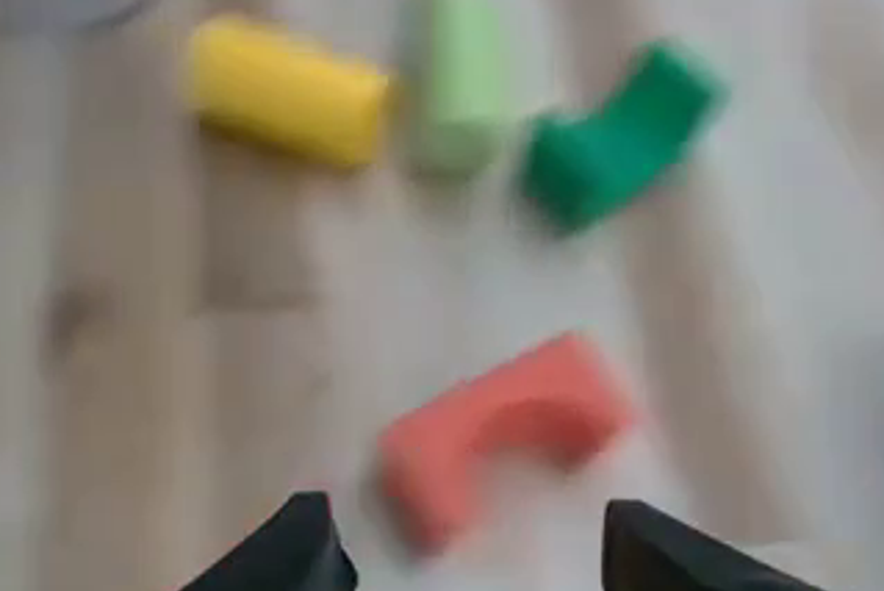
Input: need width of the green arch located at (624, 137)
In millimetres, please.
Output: About 33 millimetres
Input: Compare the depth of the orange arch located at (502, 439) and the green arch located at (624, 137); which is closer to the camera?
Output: The orange arch
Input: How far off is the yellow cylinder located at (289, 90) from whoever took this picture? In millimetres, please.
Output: About 277 millimetres
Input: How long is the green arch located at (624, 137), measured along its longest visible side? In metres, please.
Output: About 0.069 metres
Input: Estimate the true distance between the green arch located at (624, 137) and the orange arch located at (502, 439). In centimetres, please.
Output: About 11.6 centimetres
